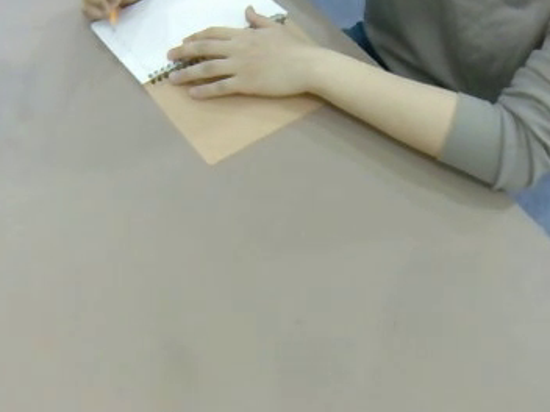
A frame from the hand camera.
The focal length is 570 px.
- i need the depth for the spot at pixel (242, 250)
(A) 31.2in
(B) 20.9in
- B
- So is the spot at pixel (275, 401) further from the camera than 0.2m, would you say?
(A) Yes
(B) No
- A
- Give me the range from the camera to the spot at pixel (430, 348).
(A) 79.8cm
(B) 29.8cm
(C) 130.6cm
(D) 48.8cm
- D
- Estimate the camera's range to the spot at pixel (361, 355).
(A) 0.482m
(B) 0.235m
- A
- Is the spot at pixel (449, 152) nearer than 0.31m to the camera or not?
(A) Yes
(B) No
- B
